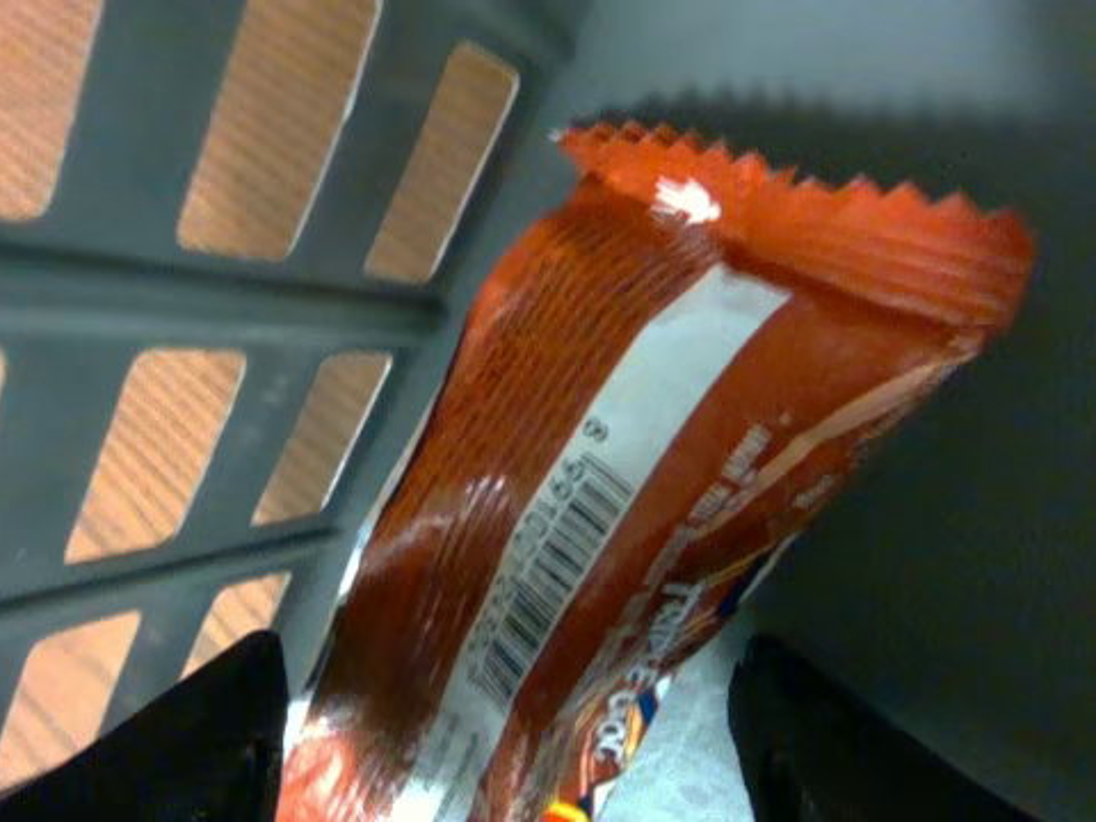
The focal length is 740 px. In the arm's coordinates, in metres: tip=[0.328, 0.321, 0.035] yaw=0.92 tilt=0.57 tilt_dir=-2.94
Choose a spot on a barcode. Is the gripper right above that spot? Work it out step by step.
Barcode: pixel (590, 510)
Going straight down, the gripper lands at: (501, 674)
Offset right in the picture ≈ 0.013 m
Offset up in the picture ≈ 0.024 m
Picture right, in the arm's axes = (cos(yaw), sin(yaw)) = (cos(0.92), sin(0.92)) = (0.606, 0.796)
Picture up, in the arm's axes = (-sin(yaw), cos(yaw)) = (-0.796, 0.606)
Move = offset right * picture right + offset up * picture up = 0.013 * (0.606, 0.796) + 0.024 * (-0.796, 0.606) = (-0.011, 0.025) m
Goal = tip + move = (0.328, 0.321) + (-0.011, 0.025) = (0.317, 0.346) m
Distance to move = sqrt((-0.011)^2 + 0.025^2) = 0.027 m
Lined up (within 0.02 m)? 0.027 >= 0.02, so no
